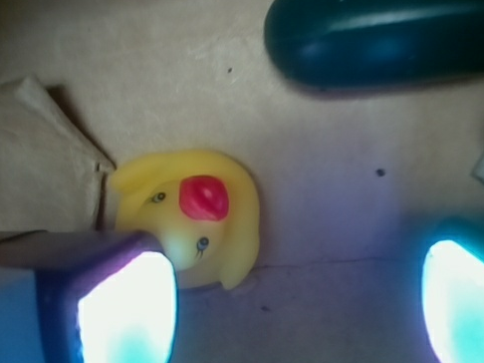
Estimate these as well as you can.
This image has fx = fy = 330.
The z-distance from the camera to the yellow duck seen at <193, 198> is 7.1 centimeters.
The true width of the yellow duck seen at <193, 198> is 3.3 centimeters.
